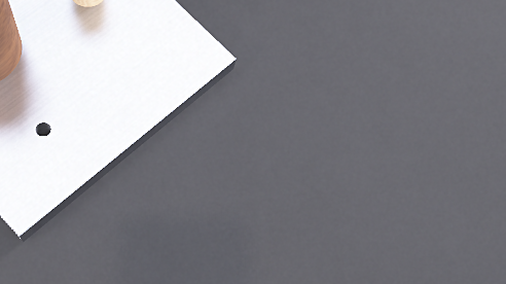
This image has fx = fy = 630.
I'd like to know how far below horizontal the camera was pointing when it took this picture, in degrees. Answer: 65 deg
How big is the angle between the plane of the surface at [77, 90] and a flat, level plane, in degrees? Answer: 0 deg
